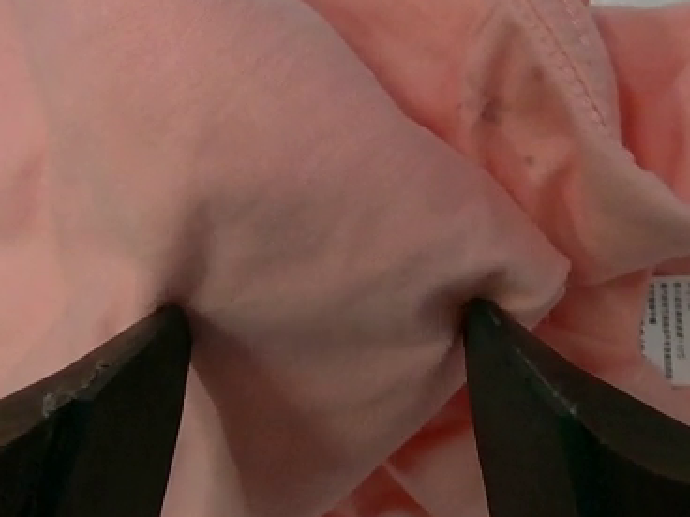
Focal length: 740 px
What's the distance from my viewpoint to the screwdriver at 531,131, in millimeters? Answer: not visible
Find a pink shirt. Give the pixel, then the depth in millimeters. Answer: 124,107, 132mm
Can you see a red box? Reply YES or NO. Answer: NO
